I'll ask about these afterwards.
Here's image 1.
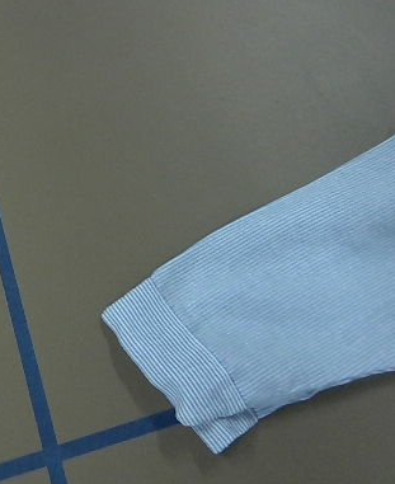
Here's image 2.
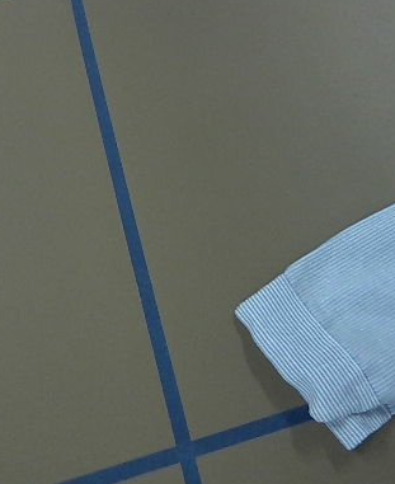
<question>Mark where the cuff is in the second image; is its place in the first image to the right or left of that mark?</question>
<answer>left</answer>
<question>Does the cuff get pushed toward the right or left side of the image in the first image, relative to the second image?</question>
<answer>left</answer>
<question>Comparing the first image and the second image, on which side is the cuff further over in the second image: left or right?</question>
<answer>right</answer>
